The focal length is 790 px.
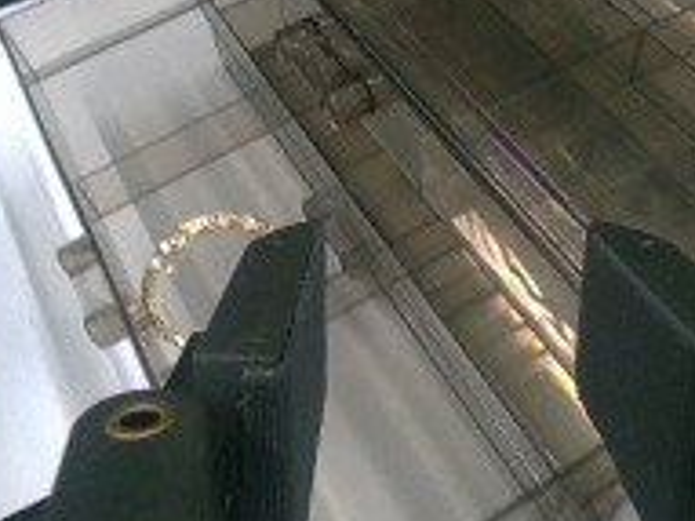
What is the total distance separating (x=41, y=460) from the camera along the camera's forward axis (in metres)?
0.240

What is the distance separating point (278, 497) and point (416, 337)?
0.178 meters

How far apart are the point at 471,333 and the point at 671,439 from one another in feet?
0.361

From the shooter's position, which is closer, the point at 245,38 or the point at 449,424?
the point at 449,424

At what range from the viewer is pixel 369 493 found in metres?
0.225

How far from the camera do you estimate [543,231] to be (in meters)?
0.144

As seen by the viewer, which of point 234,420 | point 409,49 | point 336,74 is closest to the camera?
point 234,420

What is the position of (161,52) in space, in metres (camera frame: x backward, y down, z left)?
(-0.341, -0.090, 0.080)

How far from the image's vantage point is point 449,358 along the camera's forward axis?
0.225m

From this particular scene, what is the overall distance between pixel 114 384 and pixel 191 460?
0.654ft

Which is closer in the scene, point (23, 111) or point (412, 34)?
point (412, 34)

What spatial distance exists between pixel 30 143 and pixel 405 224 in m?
0.183

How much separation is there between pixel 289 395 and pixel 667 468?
0.038 meters

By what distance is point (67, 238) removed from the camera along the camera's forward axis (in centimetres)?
28.7

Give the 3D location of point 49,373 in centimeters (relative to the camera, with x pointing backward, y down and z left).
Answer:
(-25.7, 3.6, 9.5)

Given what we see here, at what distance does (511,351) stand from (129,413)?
0.394 ft

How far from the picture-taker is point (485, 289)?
179 millimetres

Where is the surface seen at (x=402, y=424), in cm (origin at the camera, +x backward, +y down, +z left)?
(-23.6, 4.8, -1.6)

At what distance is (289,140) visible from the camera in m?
0.283

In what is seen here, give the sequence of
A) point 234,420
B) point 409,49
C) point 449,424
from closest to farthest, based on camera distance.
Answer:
point 234,420 < point 409,49 < point 449,424

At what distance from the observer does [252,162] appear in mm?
300

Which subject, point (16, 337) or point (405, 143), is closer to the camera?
point (405, 143)

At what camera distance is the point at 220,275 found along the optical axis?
0.892 ft
